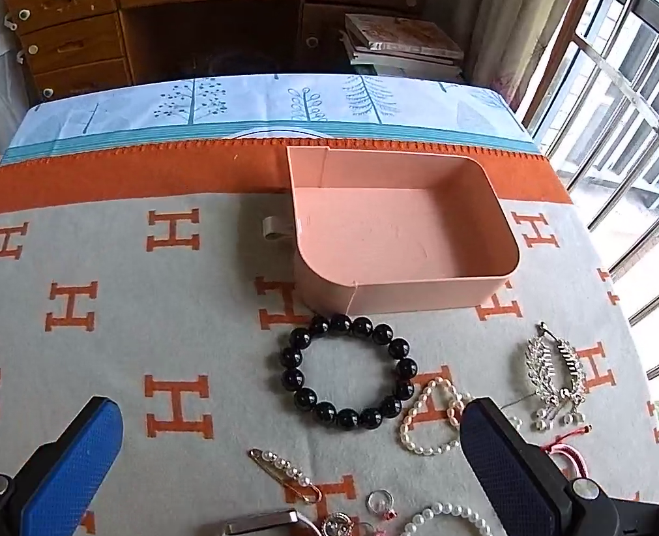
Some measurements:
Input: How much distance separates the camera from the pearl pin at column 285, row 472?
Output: Its depth is about 0.224 m.
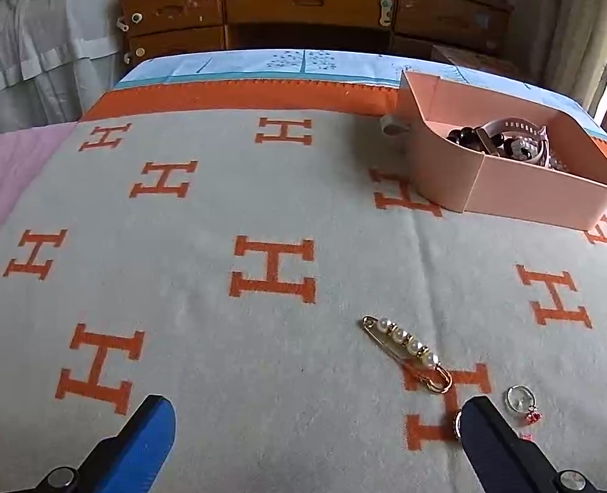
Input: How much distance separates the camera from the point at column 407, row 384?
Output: Its depth is about 0.159 m.
